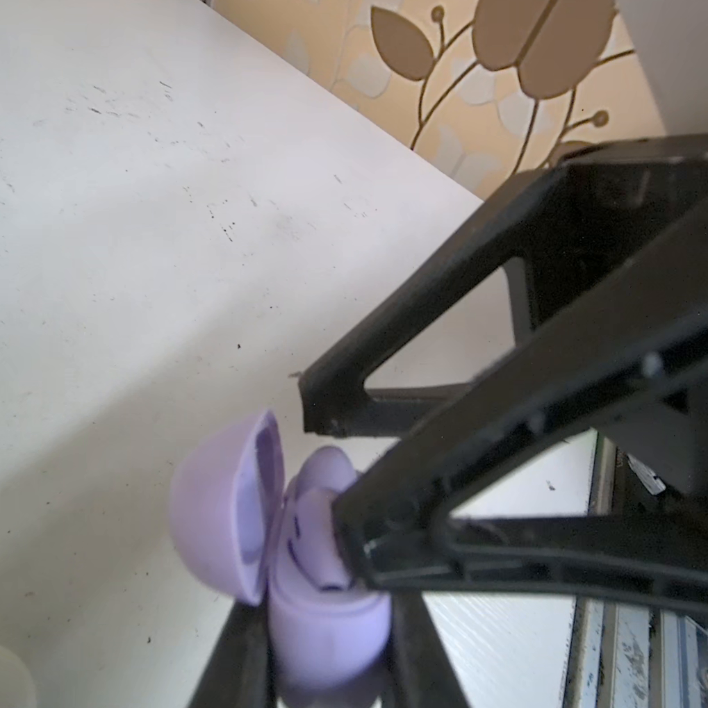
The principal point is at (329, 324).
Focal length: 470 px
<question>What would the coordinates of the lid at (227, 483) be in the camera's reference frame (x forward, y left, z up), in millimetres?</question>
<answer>(77, 17, -24)</answer>
